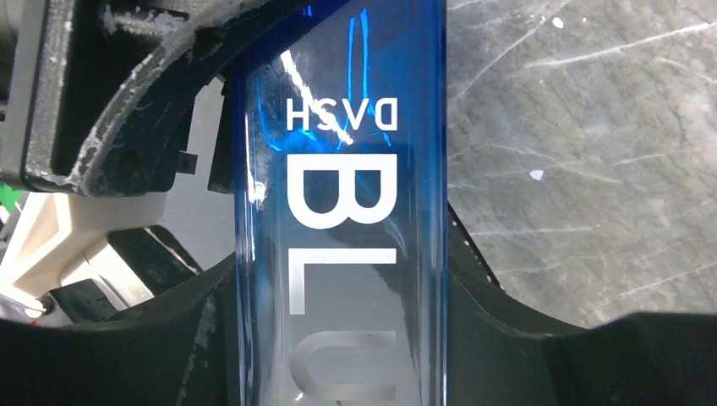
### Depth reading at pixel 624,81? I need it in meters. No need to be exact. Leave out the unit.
0.24

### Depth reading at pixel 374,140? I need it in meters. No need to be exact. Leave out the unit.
0.09

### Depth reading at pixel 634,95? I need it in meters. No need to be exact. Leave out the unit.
0.24

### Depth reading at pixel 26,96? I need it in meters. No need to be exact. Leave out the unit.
0.08

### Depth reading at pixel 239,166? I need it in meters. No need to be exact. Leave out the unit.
0.10

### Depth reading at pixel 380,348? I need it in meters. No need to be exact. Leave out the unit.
0.10

